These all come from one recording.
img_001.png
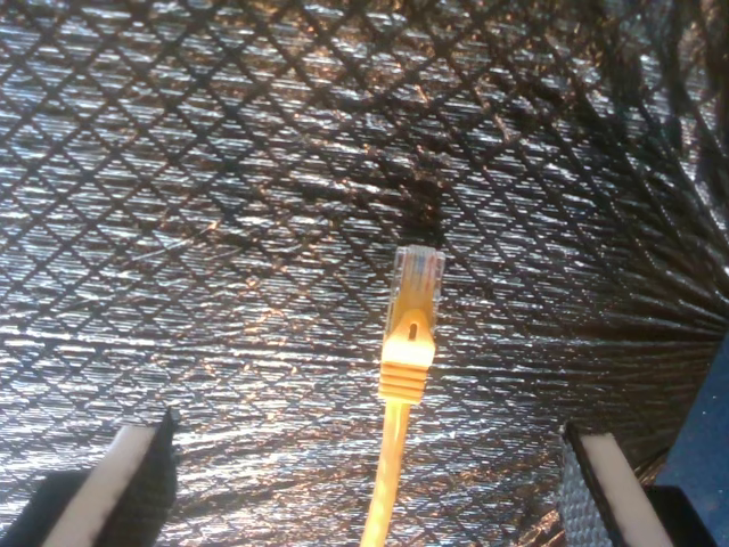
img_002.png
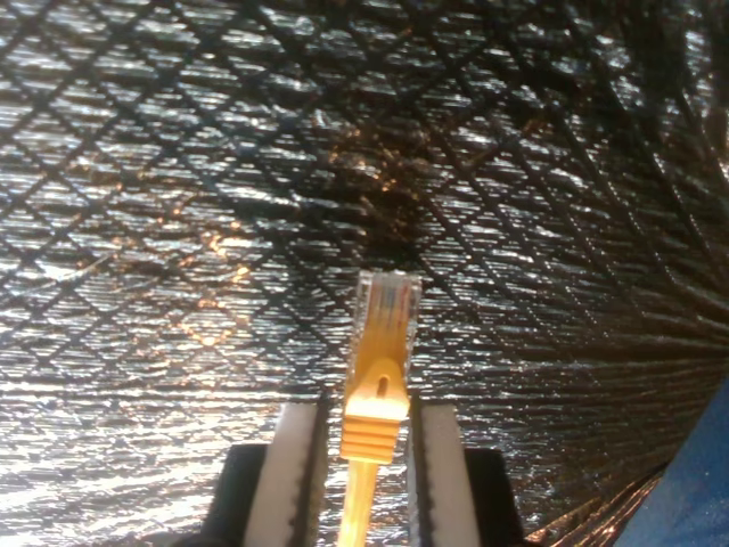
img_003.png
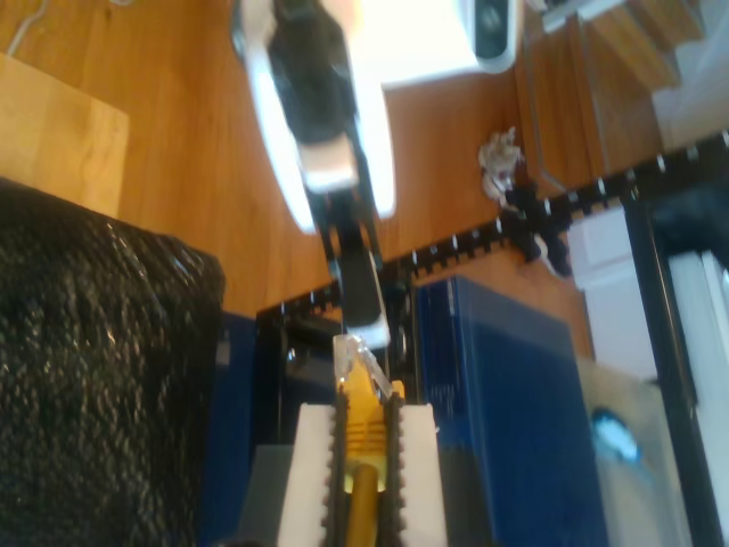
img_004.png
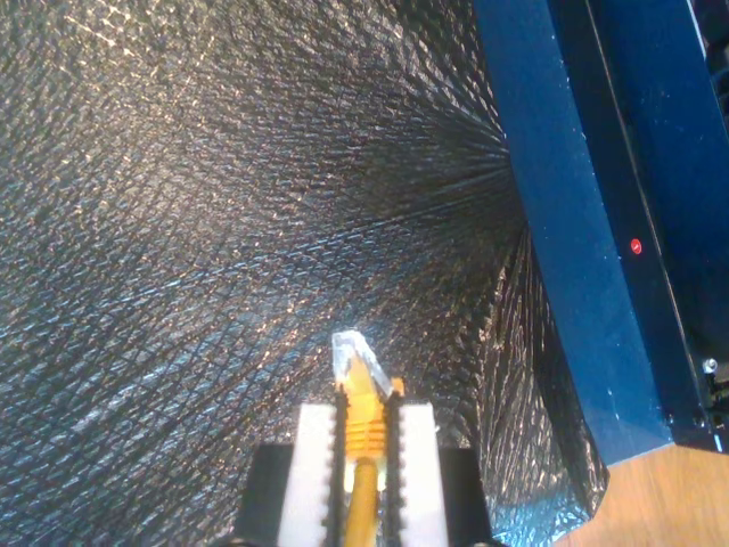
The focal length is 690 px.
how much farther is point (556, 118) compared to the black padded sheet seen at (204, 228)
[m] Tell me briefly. Just about 0.115 m.
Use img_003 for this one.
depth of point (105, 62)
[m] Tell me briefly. The depth is 1.866 m.
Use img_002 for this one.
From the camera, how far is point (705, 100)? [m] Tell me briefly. Roughly 0.118 m.
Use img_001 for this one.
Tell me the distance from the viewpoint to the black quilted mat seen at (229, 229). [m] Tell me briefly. I'd say 0.167 m.
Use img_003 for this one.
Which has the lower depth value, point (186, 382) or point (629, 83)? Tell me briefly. Point (186, 382), by the look of it.
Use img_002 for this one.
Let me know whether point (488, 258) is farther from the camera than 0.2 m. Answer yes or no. No
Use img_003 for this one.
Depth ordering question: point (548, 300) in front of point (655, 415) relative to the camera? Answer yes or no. No
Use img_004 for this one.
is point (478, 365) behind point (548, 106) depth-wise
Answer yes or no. No
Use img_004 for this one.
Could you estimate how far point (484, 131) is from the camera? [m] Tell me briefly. About 0.457 m.
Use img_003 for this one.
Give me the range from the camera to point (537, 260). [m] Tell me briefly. Maybe 3.355 m.
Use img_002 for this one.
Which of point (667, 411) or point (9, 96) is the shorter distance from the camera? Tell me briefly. Point (9, 96) is nearer the lens.
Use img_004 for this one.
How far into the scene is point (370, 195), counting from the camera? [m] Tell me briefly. About 0.428 m.
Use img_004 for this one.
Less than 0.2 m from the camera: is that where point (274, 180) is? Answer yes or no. No
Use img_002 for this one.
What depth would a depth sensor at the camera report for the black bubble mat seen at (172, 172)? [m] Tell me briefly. 0.118 m or so.
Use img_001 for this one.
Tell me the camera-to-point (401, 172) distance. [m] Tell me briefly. Maybe 0.161 m.
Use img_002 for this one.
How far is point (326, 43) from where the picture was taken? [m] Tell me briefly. I'd estimate 0.106 m.
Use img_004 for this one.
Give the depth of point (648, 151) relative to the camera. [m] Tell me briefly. 0.468 m from the camera.
